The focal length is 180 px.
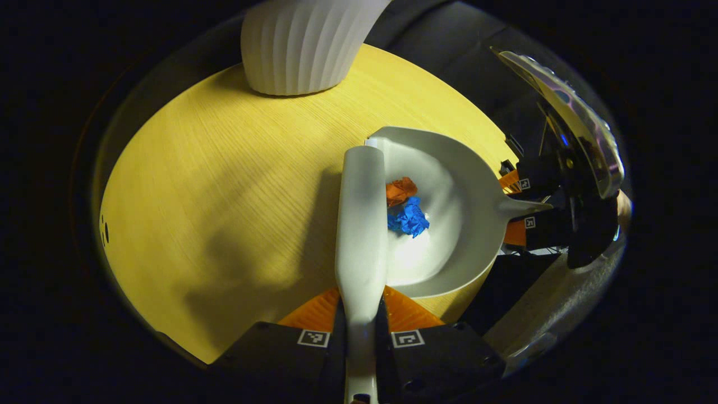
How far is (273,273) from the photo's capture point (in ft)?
0.432

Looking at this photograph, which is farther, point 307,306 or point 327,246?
point 327,246

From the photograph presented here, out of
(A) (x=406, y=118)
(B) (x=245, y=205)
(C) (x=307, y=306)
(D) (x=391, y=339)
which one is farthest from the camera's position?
(A) (x=406, y=118)

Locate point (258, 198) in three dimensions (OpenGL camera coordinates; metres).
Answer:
(-0.087, 0.006, -0.139)

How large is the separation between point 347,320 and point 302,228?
9.0 centimetres

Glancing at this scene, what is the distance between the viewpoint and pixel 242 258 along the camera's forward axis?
127 mm

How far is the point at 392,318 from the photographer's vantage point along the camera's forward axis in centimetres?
8.4

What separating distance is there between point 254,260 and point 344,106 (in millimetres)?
197

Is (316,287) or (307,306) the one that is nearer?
(307,306)

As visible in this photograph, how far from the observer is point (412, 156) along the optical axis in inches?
6.24

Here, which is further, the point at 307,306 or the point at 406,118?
the point at 406,118

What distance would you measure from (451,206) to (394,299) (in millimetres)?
120

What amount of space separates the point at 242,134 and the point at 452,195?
0.229 metres

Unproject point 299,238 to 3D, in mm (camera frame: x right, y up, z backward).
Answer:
(-50, -31, -143)

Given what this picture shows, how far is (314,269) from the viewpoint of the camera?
0.141 metres

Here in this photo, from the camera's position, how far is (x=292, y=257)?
5.45 inches

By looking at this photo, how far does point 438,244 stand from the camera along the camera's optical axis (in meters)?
0.165

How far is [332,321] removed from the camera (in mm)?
82

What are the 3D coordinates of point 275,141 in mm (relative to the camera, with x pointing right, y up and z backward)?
(-80, 69, -149)

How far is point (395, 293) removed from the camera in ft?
0.370

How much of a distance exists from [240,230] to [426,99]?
30.0 cm

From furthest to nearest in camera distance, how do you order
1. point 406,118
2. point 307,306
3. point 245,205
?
point 406,118 → point 245,205 → point 307,306

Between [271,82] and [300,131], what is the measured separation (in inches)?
3.09
